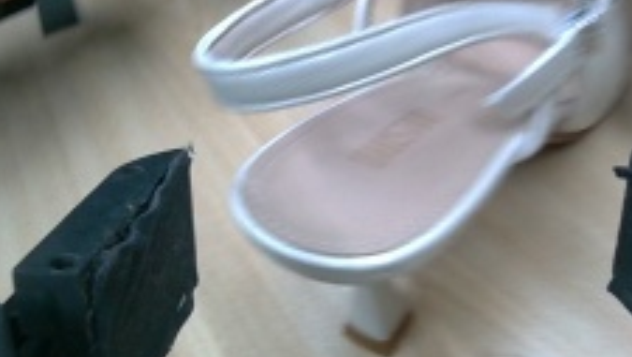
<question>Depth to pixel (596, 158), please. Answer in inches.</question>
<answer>Roughly 7.9 in from the viewpoint.</answer>
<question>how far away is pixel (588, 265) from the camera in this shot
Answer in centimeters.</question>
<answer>It's roughly 17.7 cm from the lens.</answer>
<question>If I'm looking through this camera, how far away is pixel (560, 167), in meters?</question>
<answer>It's about 0.202 m away.</answer>
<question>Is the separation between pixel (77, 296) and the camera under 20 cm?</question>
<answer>Yes</answer>
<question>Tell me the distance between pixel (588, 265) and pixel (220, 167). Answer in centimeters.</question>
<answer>Close to 13.3 cm.</answer>
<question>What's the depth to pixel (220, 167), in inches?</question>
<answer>I'd say 9.2 in.</answer>
